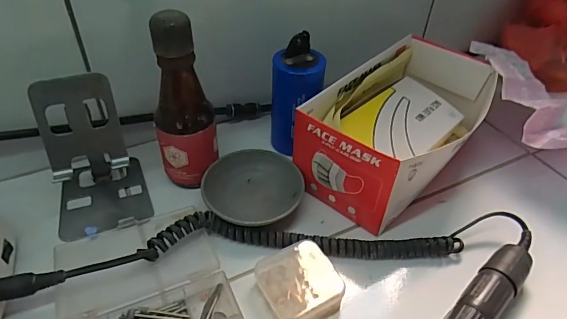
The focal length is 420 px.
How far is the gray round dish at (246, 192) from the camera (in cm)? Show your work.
Edges: (200, 187), (304, 187)
True size ~ 9.4 cm
Size in pixels = 304 - 200 = 104 px
Depth = focal length * true size / size in pixels = 420 * 9.4 / 104 = 38.0 cm
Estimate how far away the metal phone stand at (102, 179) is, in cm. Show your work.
Edges: (73, 75), (107, 230)
True size ~ 13.0 cm
Size in pixels = sqrt((107 - 73)**2 + (230 - 75)**2) = 159 px
Depth = focal length * true size / size in pixels = 420 * 13.0 / 159 = 34.3 cm
